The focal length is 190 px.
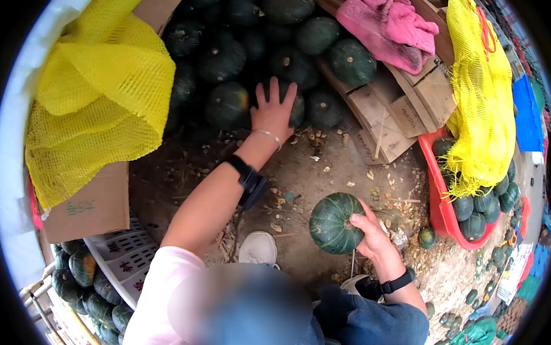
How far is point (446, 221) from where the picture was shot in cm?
31.4

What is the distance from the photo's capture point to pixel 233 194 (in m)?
0.29

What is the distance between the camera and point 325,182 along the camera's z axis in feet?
1.65

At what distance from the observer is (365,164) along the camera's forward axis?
0.50 m

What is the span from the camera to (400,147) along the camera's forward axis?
368 millimetres

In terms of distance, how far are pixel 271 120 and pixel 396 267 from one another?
367mm

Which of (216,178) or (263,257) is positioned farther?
(263,257)

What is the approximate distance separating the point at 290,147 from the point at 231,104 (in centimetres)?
21.0

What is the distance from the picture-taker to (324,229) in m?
0.29

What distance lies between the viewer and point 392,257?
0.27m

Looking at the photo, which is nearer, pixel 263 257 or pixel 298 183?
pixel 263 257

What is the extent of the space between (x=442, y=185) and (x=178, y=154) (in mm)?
712

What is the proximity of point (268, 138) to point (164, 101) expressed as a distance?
0.637 ft

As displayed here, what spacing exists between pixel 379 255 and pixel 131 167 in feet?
2.22

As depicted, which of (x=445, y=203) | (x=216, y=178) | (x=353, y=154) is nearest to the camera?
(x=216, y=178)

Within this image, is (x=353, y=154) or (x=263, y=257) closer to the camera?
(x=263, y=257)

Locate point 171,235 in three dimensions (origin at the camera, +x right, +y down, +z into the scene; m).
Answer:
(-0.144, 0.087, 0.217)

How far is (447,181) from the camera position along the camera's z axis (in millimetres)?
312

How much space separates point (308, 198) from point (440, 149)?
1.285 ft

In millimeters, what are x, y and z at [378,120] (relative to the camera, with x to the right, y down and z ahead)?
(237, -120, 368)

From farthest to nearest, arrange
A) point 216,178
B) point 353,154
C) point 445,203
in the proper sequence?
point 353,154 > point 445,203 > point 216,178

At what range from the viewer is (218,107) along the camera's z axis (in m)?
0.35

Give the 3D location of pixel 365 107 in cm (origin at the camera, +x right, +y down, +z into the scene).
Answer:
(20.5, -14.9, 37.4)
